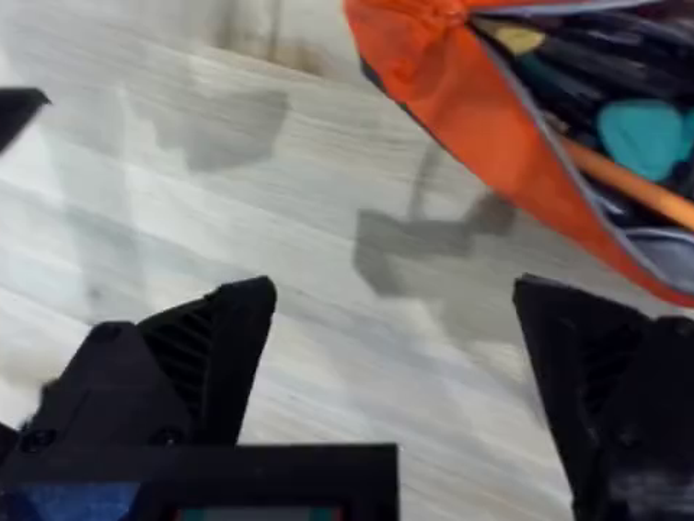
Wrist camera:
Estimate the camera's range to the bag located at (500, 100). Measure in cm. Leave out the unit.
20.8
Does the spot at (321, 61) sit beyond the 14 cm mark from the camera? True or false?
True
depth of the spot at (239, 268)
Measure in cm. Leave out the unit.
37.4
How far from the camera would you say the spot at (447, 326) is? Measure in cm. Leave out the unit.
33.2
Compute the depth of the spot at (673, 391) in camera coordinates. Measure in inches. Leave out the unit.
4.4
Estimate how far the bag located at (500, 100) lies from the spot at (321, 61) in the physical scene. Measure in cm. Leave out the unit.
14.4
